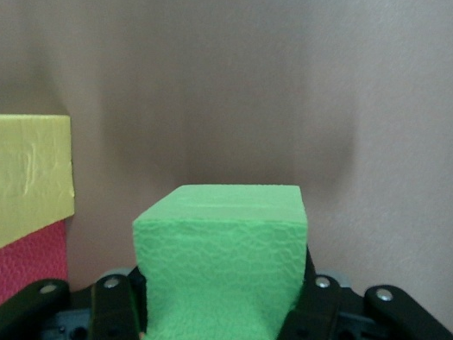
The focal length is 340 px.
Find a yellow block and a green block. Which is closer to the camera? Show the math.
Yellow block: pixel (24, 185), depth ≈ 17.4 cm
Green block: pixel (220, 248), depth ≈ 10.9 cm
Depths: 10.9 < 17.4
Closer to the camera: green block
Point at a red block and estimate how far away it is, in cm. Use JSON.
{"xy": [36, 257], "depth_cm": 19.2}
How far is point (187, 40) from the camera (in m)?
0.191
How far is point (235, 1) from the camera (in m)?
0.185
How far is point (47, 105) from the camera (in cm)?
20.9
